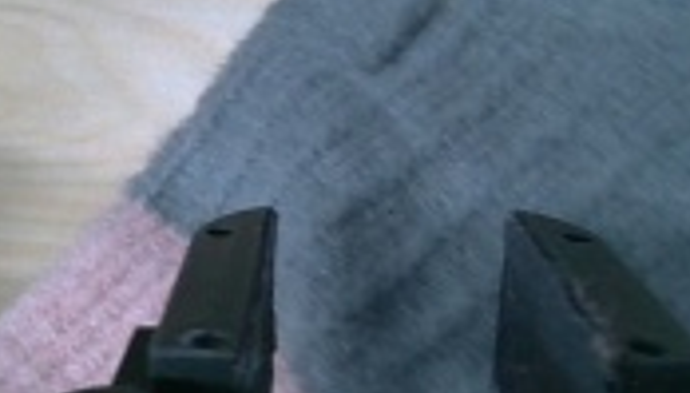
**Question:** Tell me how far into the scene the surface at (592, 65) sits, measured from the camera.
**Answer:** 15.0 cm

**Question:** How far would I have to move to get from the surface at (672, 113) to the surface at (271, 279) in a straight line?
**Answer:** 7.8 cm

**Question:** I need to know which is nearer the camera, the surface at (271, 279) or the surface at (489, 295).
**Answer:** the surface at (271, 279)

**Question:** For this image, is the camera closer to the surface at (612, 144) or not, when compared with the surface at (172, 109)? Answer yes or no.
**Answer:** yes

